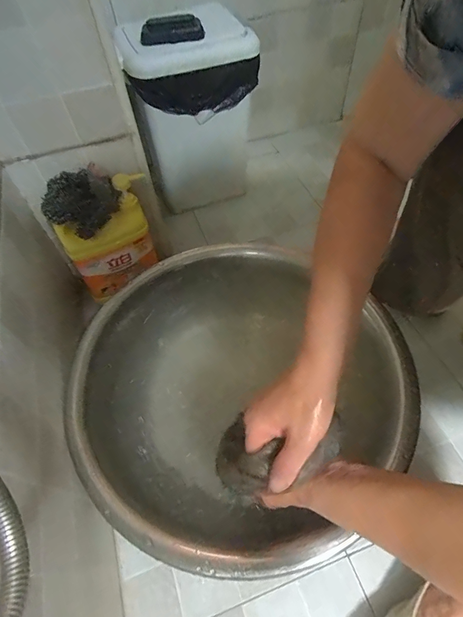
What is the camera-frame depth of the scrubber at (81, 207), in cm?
56.2
